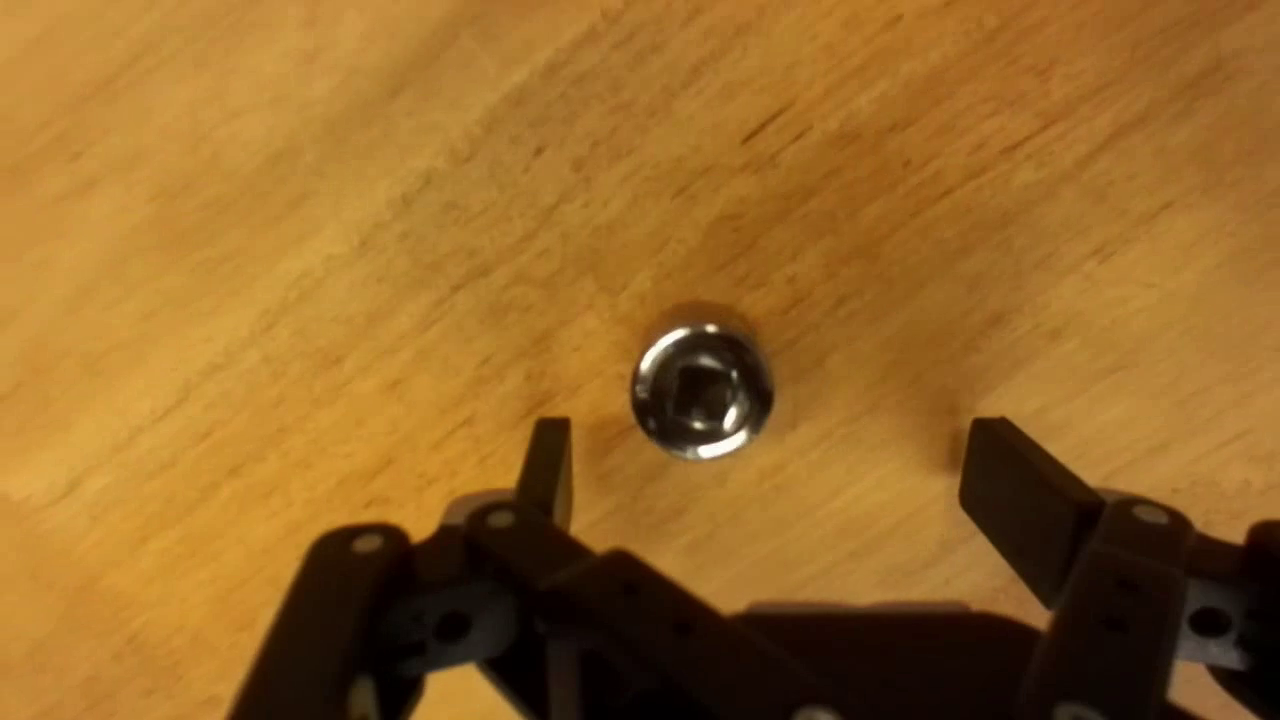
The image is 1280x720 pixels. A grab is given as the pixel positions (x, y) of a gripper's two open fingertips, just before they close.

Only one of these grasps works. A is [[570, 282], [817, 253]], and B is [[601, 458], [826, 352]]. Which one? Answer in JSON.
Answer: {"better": "B", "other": "misses"}

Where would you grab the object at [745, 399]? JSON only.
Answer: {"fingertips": [[582, 392], [822, 375]]}

